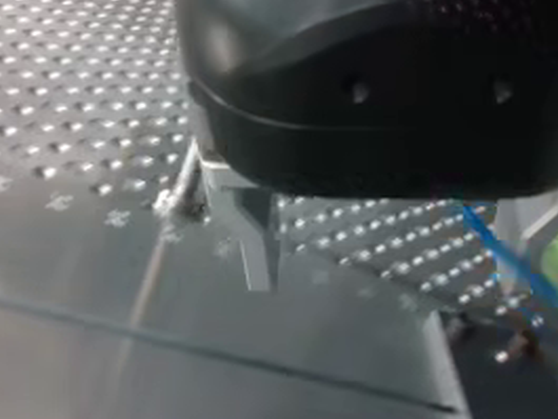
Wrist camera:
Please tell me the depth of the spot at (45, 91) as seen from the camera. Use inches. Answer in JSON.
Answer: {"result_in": 11.7}
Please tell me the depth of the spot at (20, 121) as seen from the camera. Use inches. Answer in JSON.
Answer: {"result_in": 10.6}
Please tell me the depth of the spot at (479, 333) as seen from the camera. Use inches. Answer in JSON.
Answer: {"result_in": 9.9}
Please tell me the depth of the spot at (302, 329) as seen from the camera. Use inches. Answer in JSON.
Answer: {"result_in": 8.8}
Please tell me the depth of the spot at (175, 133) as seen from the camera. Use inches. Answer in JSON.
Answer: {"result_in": 12.1}
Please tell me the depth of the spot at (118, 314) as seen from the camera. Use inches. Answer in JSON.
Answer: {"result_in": 7.8}
